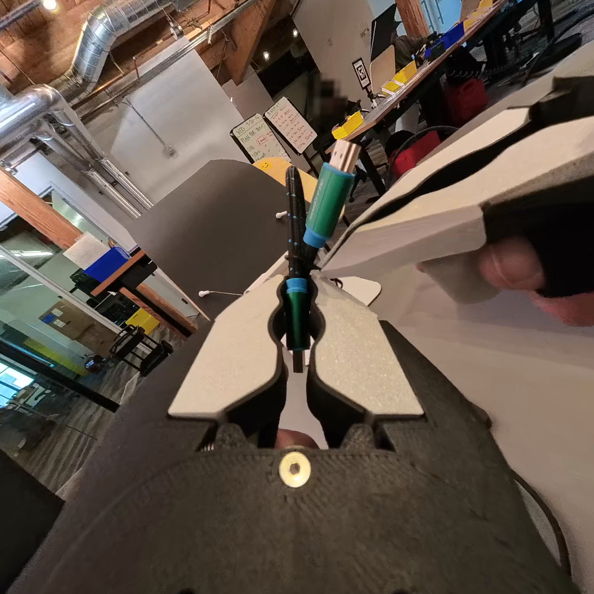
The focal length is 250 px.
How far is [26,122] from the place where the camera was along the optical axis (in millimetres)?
2142

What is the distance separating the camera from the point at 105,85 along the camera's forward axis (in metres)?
2.97

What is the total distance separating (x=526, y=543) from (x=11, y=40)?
4806 millimetres

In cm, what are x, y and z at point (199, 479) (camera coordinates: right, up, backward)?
(-1.9, -3.5, -4.8)

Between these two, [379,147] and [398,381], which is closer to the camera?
[398,381]

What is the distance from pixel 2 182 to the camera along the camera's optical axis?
192.7 centimetres

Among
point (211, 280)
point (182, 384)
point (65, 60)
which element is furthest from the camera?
point (65, 60)

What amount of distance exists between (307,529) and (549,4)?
438.3 cm

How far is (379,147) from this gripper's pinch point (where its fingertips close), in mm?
5080

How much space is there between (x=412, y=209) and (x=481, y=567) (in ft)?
0.31

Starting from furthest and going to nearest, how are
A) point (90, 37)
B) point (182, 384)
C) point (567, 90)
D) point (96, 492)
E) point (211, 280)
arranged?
1. point (90, 37)
2. point (211, 280)
3. point (567, 90)
4. point (182, 384)
5. point (96, 492)

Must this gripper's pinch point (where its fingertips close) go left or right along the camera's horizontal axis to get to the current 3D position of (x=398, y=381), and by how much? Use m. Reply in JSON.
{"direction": "right", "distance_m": 0.028}

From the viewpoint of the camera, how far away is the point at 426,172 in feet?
0.36

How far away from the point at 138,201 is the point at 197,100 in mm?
1901

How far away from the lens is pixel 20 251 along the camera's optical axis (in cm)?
341.9

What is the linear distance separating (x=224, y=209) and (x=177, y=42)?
16.438ft

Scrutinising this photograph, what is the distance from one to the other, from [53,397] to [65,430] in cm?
86.9

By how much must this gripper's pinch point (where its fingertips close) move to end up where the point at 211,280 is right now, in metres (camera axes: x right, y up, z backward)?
(-0.153, 0.020, -0.301)

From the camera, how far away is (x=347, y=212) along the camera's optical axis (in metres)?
3.08

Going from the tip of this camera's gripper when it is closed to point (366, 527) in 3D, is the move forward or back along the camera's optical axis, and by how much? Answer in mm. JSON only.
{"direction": "back", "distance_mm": 101}

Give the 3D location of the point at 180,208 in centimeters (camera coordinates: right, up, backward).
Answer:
(-26.3, 19.9, -56.1)

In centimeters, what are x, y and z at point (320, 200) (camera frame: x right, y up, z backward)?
(0.9, 3.9, -10.1)

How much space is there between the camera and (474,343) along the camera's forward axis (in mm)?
309

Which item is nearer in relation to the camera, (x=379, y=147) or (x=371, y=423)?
(x=371, y=423)

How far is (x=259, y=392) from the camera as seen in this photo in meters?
0.07

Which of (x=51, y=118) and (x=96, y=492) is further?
(x=51, y=118)

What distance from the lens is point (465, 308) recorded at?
0.35 metres
